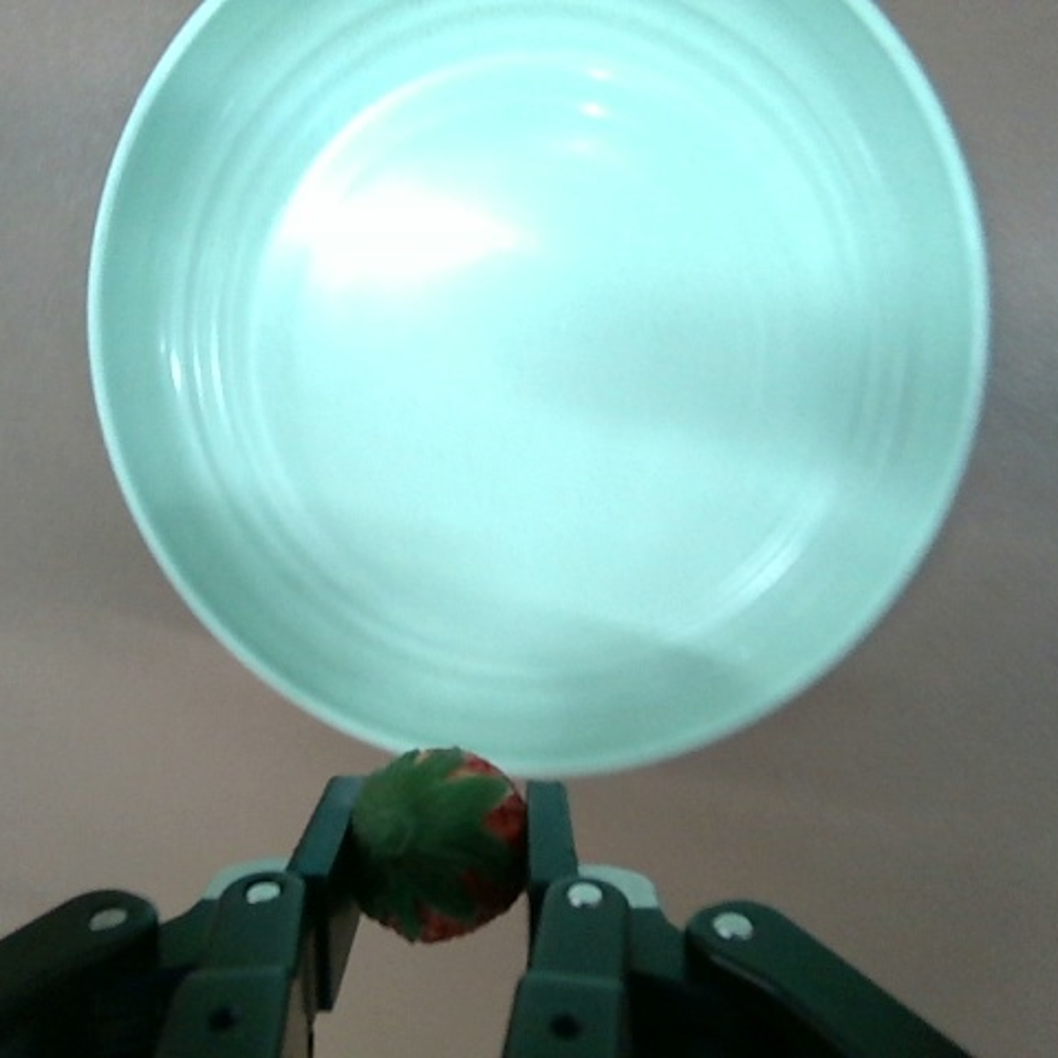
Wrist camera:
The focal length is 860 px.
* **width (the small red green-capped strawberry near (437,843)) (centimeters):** 3
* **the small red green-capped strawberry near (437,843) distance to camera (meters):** 0.13
